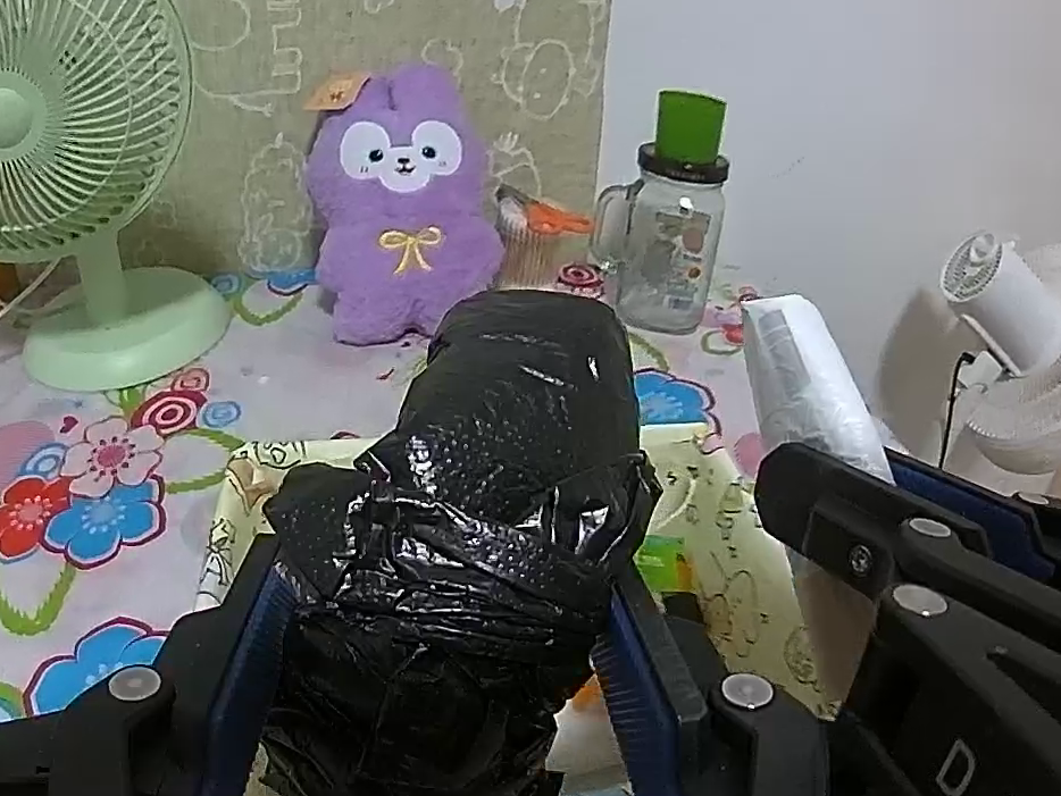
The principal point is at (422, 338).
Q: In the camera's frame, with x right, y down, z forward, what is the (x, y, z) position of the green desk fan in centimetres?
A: [-21.9, -16.2, 30.5]
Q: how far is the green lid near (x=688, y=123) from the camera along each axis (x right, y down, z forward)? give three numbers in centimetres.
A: [18.5, -18.0, 46.1]
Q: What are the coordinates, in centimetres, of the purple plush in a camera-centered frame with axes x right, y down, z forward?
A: [-2.5, -15.2, 49.5]
